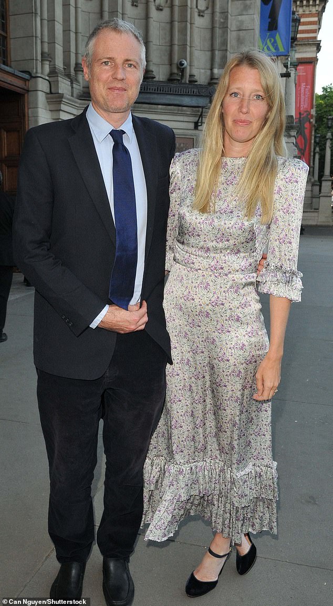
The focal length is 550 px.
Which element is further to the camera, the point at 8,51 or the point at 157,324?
the point at 8,51

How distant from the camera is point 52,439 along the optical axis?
2342mm

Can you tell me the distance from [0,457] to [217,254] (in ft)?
7.83

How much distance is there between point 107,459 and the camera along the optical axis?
2.46 metres

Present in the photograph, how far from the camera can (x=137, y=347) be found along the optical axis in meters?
2.28

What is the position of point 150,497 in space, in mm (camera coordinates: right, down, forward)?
(-78, 944, 2660)

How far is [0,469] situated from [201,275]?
85.4 inches

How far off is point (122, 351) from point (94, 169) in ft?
2.41

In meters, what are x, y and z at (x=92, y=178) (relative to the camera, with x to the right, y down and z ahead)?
(-0.28, -0.48, 2.09)

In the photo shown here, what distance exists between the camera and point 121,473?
7.92 feet

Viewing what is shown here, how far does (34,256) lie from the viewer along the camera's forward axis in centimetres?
205

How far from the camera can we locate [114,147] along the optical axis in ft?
7.17

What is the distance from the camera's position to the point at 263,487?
8.45ft

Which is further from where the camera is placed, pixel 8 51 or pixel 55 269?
pixel 8 51

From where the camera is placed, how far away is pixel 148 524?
10.0 ft

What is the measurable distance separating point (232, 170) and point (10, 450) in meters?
2.64

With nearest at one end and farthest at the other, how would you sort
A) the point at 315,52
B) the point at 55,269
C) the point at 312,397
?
the point at 55,269 < the point at 312,397 < the point at 315,52

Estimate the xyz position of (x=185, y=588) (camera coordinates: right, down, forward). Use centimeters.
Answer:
(9, 134, 255)

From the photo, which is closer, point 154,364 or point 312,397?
point 154,364

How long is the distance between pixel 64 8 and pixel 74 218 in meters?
13.0

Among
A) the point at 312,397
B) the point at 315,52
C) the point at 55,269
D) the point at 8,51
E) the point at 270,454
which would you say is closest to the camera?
the point at 55,269

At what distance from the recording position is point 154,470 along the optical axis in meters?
2.61

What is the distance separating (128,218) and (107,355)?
0.55 metres
